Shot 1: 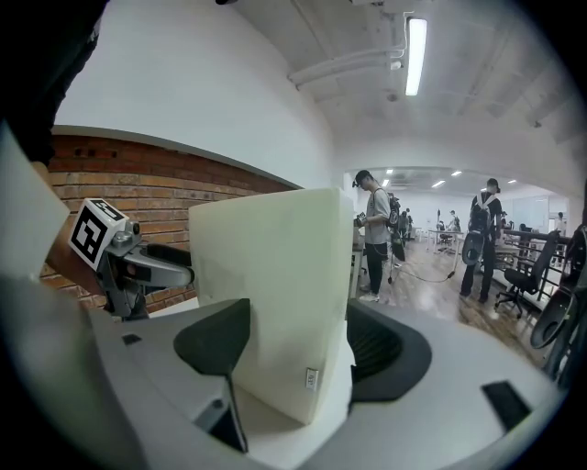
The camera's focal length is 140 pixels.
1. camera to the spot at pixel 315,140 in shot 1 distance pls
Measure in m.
about 1.84 m
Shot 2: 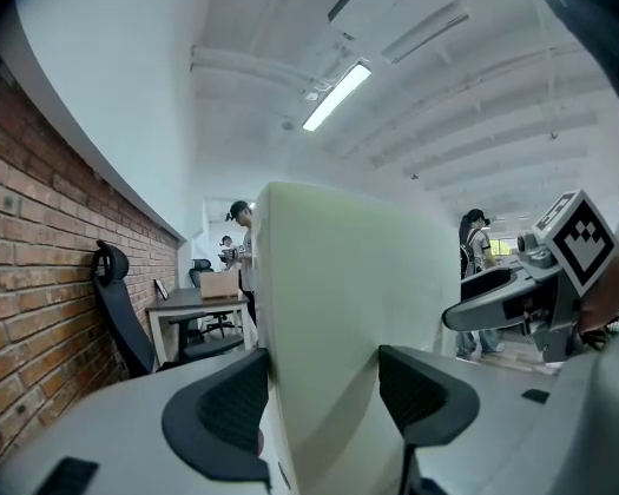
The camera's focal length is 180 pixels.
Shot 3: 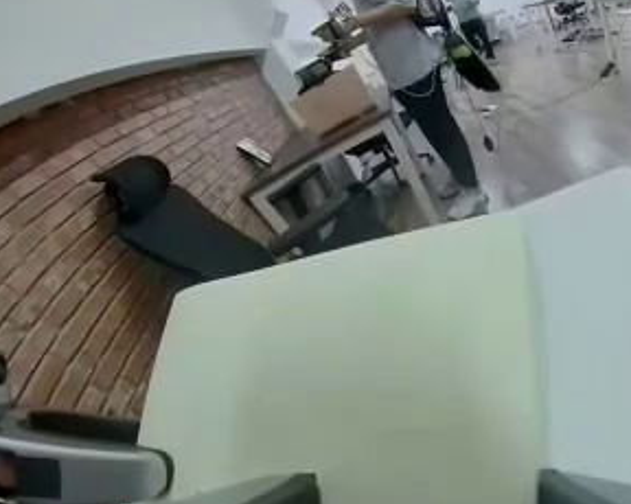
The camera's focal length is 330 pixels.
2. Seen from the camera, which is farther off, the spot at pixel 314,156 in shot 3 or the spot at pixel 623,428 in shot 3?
the spot at pixel 314,156 in shot 3
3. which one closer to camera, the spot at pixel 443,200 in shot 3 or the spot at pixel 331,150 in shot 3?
the spot at pixel 331,150 in shot 3
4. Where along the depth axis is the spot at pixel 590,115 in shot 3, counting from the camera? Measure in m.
about 1.88 m
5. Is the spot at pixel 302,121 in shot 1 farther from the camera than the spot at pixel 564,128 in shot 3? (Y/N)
N
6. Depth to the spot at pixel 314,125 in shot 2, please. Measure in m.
about 2.23 m
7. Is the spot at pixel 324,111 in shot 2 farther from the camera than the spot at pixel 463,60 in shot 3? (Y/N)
Y
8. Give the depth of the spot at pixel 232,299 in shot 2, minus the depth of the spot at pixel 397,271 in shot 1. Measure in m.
-1.07 m
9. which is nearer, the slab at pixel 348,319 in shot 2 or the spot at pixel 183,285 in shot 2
the slab at pixel 348,319 in shot 2
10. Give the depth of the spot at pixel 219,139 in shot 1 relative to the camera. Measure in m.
about 0.66 m
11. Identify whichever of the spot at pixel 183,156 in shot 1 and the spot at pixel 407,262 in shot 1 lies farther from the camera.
the spot at pixel 407,262 in shot 1
